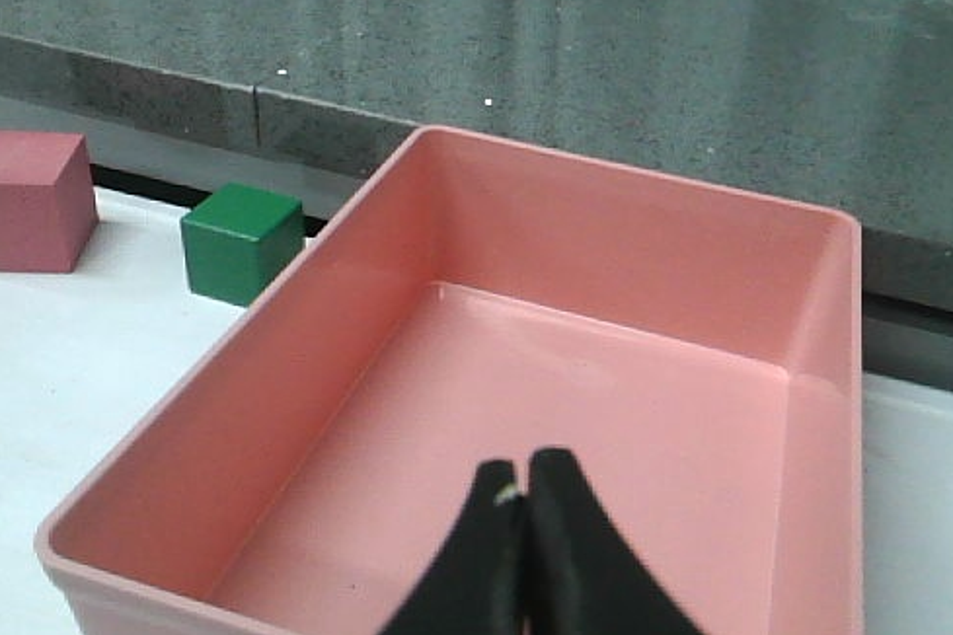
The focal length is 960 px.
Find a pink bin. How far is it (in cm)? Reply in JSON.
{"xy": [509, 298], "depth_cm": 56.2}
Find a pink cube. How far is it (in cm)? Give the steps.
Location: (14, 189)
Edge pixels: (18, 131), (18, 271)
Apparent size = 271 - 131 = 140 px
Physical size ≈ 8.2 cm
Distance = focal length · physical size / apparent size = 960 · 8.2 / 140 = 56.2 cm
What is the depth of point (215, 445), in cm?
36.3
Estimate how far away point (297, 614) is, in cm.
37.6
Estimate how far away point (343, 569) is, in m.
0.39
